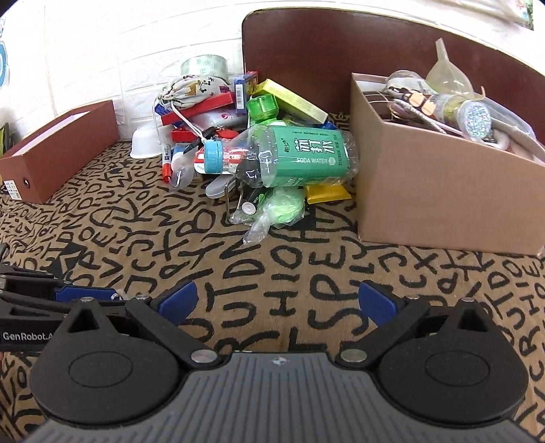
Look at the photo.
Question: Which is farther out, the cardboard box near column 439, row 191 or the battery near column 252, row 203?
A. the cardboard box
B. the battery
Answer: B. the battery

Question: Which lies at a shorter distance from the camera: the lettered cloth near column 273, row 259 or the brown headboard near column 341, row 44?
A. the brown headboard
B. the lettered cloth
Answer: B. the lettered cloth

Question: In this photo, does the point at column 248, row 70 lie less than 8.7 inches from the point the shot was taken from?
A. No
B. Yes
Answer: A. No

Question: Does the point at column 457, row 227 lie beyond 14 inches of the camera?
A. No
B. Yes
Answer: A. No

Question: distance camera the point at column 455, row 57
A. 6.0 inches
B. 12.6 inches
Answer: B. 12.6 inches

Question: Looking at this photo, would you say the point at column 389, row 146 is nearer to the camera than the point at column 417, row 89?
A. Yes
B. No
Answer: A. Yes

